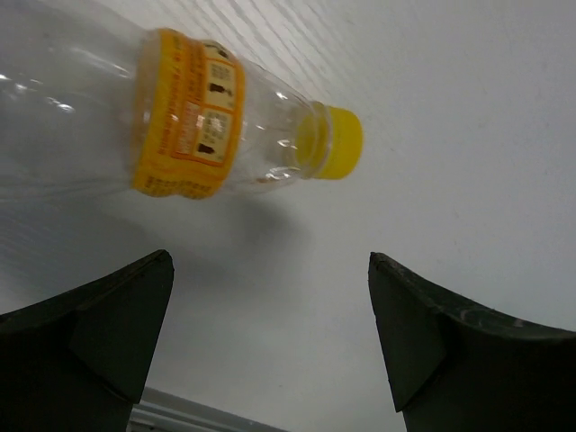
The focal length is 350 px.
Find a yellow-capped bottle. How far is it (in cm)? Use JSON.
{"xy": [114, 105], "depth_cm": 14.5}
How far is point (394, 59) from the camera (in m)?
0.178
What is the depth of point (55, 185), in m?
0.150
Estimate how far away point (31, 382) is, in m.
0.067
